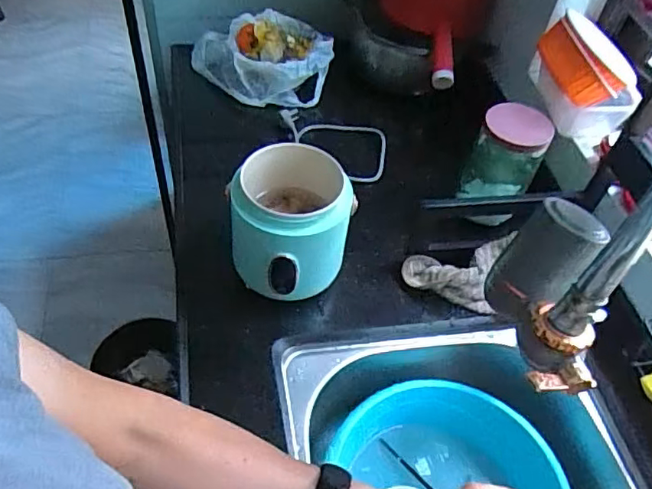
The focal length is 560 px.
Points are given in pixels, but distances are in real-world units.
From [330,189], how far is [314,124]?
0.298m

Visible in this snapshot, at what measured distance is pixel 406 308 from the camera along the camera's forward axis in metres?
0.784

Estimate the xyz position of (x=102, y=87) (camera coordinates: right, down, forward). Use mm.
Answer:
(-931, -648, 2301)

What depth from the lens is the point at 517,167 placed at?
0.835m

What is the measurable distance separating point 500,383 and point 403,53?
0.604m

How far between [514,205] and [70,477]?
26.39 inches

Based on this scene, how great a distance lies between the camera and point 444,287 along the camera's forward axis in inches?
30.47

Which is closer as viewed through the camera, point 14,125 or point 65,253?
point 65,253

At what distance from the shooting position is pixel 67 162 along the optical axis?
203.8 centimetres

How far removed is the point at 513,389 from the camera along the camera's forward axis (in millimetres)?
784

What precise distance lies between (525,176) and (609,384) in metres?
0.315

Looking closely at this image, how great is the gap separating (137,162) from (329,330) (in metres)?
1.512

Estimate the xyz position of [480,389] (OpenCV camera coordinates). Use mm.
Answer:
(220, 208, 796)

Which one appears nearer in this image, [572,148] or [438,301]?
[438,301]

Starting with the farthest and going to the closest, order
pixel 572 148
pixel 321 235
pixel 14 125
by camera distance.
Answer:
pixel 14 125 → pixel 572 148 → pixel 321 235

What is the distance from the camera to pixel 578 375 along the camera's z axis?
0.445 meters

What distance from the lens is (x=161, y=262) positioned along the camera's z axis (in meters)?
1.738

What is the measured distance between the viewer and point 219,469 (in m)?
0.369

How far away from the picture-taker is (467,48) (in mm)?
1058

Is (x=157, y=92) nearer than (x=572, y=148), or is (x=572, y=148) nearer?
(x=572, y=148)

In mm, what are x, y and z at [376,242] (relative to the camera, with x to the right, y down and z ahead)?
(76, -1, 851)

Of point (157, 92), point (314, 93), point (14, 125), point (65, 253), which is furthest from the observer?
point (14, 125)

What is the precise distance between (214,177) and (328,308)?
2.778 ft
